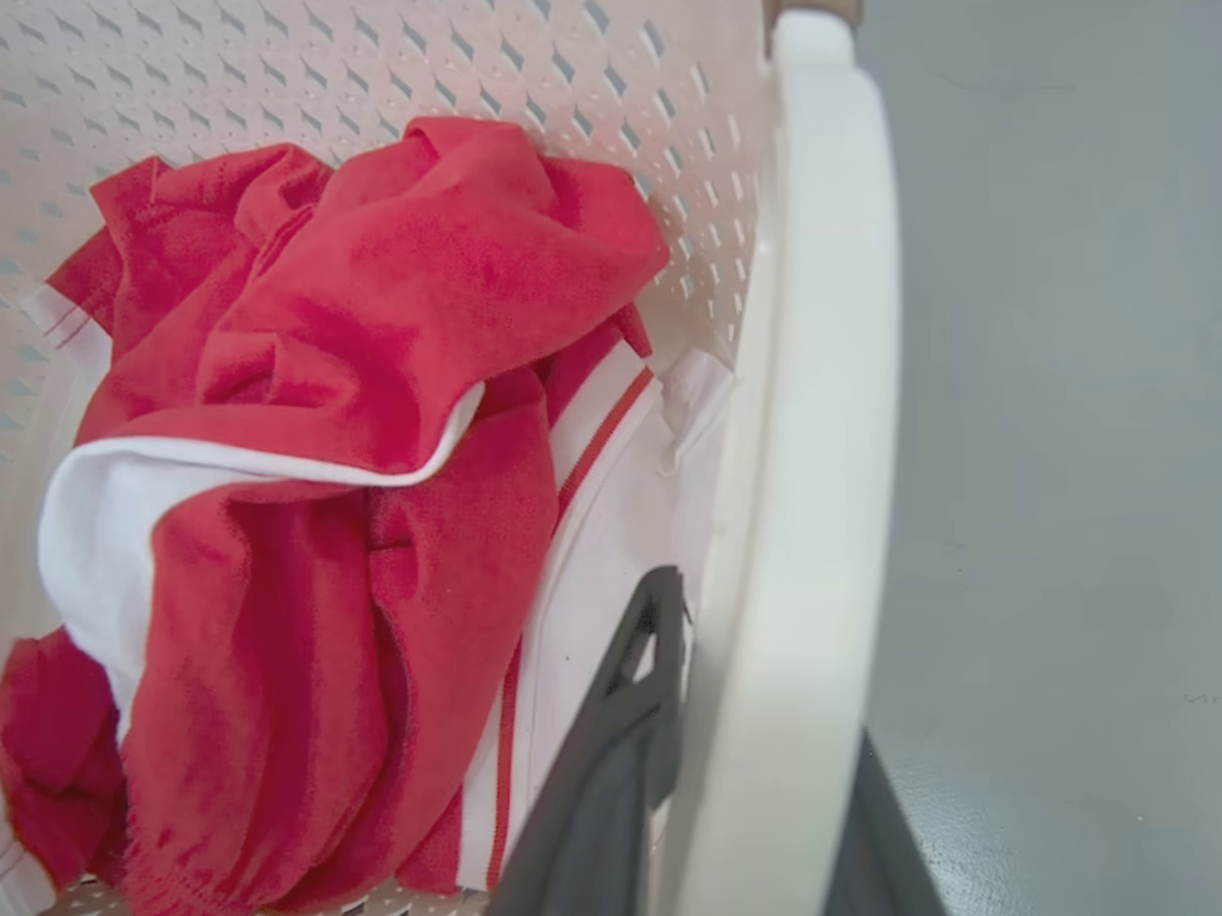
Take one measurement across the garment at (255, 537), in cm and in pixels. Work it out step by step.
Real size ≈ 19.1 cm
Opposite edges: (105, 875), (442, 119)
Size in the image = √((442 - 105)² + (875 - 119)²) = 828 px
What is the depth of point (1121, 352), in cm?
21.4
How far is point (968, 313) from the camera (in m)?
0.232
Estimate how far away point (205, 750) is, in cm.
14.6
